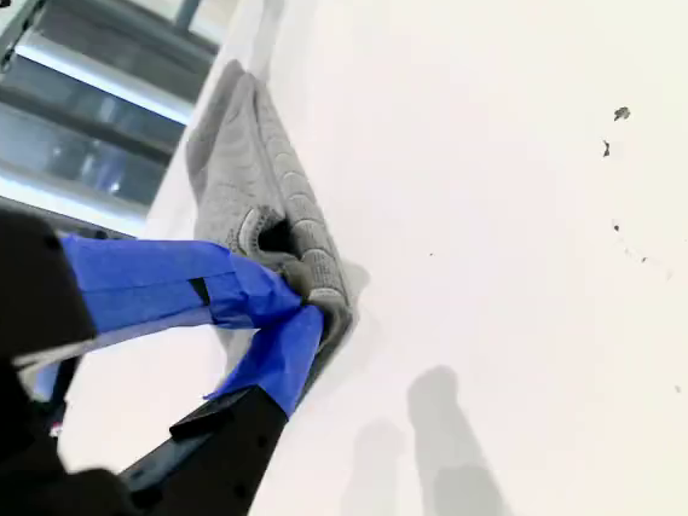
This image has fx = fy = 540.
(1) Estimate how far from the lens the spot at (316,371) is.
Solution: Close to 208 mm.
(2) If I drew a straight line from the spot at (27,123) to the spot at (316,371), how long would it be?
Solution: ~2064 mm
(3) Do you think the spot at (531,138) or the spot at (622,323) is closer to the camera?
Solution: The spot at (622,323) is the nearer one.
(4) Would the spot at (618,41) be farther from the viewpoint than the spot at (27,123)?
Solution: Nope
(5) Give me the depth of the spot at (551,436).
Solution: About 118 mm from the camera.
(6) Is the spot at (428,218) less than 90 mm away from where the picture was taken?
Solution: Nope
(7) How far is the spot at (531,138) located from the spot at (618,41)?
Solution: It comes to 30 mm.
